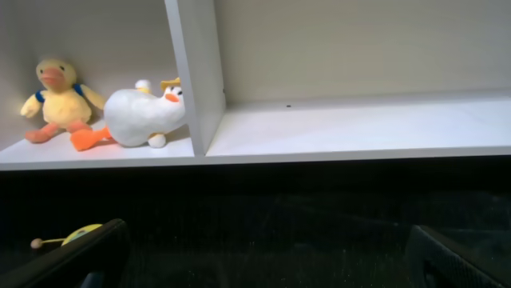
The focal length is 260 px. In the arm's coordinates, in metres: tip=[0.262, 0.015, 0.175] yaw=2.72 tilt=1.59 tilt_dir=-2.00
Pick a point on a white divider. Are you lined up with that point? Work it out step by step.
White divider: at (192, 21)
Going straight down, the gripper lands: below the image
Offset right in the image: about -0.067 m
Offset up in the image: about 0.249 m
Image right, in the arm's axes = (cos(yaw), sin(yaw)) = (cos(2.72), sin(2.72)) = (-0.912, 0.409)
Image up, in the arm's axes = (-sin(yaw), cos(yaw)) = (-0.409, -0.912)
Move = offset right * image right + offset up * image up = -0.067 * (-0.912, 0.409) + 0.249 * (-0.409, -0.912) = (-0.041, -0.254) m
New position = tip + move = (0.262, 0.015) + (-0.041, -0.254) = (0.221, -0.239) m
Length of the move = sqrt((-0.041)^2 + (-0.254)^2) = 0.257 m
Lined up (within 0.02 m)? 0.257 >= 0.02, so no
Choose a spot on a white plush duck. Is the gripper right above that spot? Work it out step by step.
White plush duck: at (144, 116)
Going straight down, the gripper lands: below the image
Offset right in the image: about -0.146 m
Offset up in the image: about 0.234 m
Image right, in the arm's axes = (cos(yaw), sin(yaw)) = (cos(2.72), sin(2.72)) = (-0.912, 0.409)
Image up, in the arm's axes = (-sin(yaw), cos(yaw)) = (-0.409, -0.912)
Move = offset right * image right + offset up * image up = -0.146 * (-0.912, 0.409) + 0.234 * (-0.409, -0.912) = (0.037, -0.273) m
New position = tip + move = (0.262, 0.015) + (0.037, -0.273) = (0.299, -0.258) m
Length of the move = sqrt(0.037^2 + (-0.273)^2) = 0.275 m
Lined up (within 0.02 m)? 0.275 >= 0.02, so no
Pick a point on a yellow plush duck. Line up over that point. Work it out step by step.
Yellow plush duck: at (66, 109)
Going straight down, the gripper lands: below the image
Offset right in the image: about -0.306 m
Offset up in the image: about 0.311 m
Image right, in the arm's axes = (cos(yaw), sin(yaw)) = (cos(2.72), sin(2.72)) = (-0.912, 0.409)
Image up, in the arm's axes = (-sin(yaw), cos(yaw)) = (-0.409, -0.912)
Move = offset right * image right + offset up * image up = -0.306 * (-0.912, 0.409) + 0.311 * (-0.409, -0.912) = (0.152, -0.409) m
New position = tip + move = (0.262, 0.015) + (0.152, -0.409) = (0.414, -0.394) m
Length of the move = sqrt(0.152^2 + (-0.409)^2) = 0.436 m
Lined up before the move (within 0.02 m)? 0.436 >= 0.02, so no
